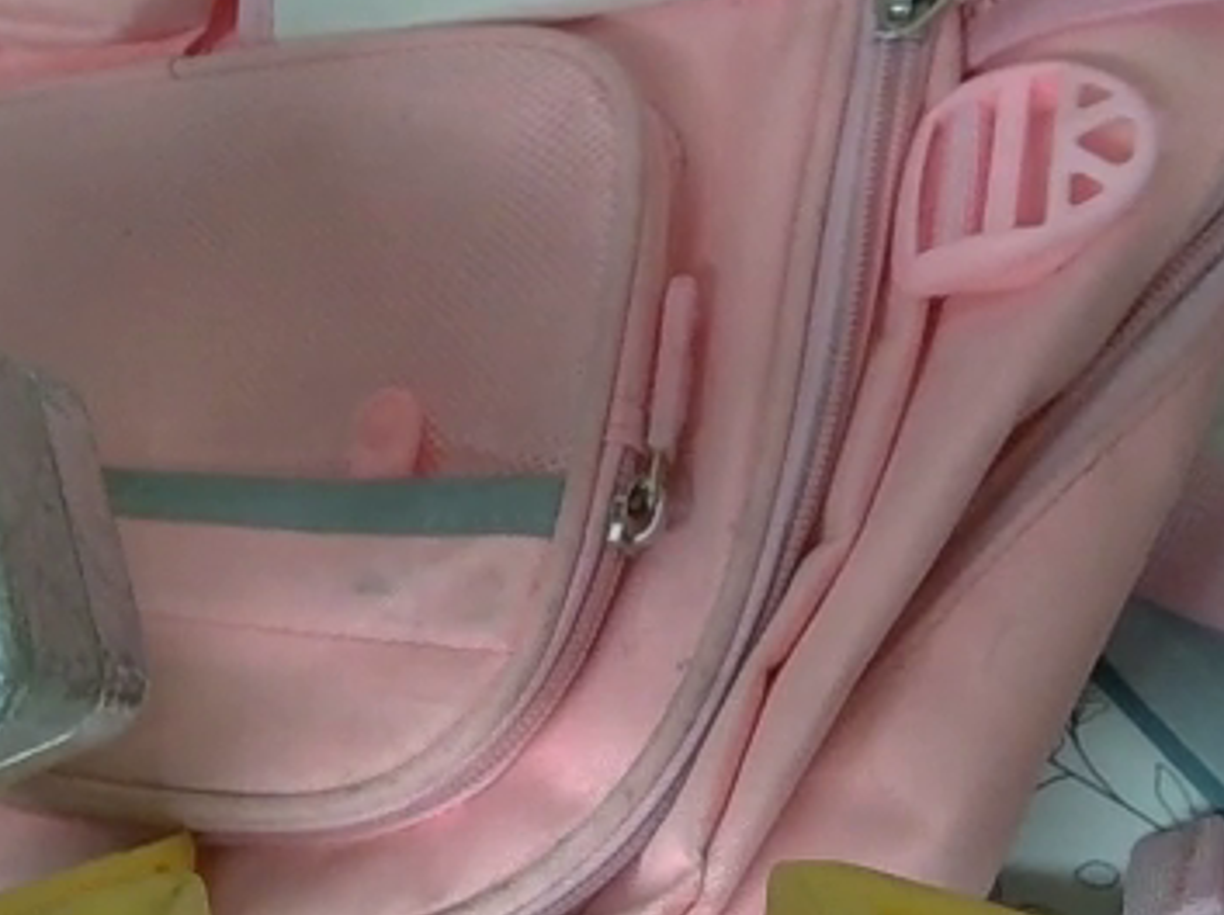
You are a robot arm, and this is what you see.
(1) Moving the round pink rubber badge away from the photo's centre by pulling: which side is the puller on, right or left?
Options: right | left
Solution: right
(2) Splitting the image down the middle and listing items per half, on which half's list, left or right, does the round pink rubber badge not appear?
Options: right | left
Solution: left
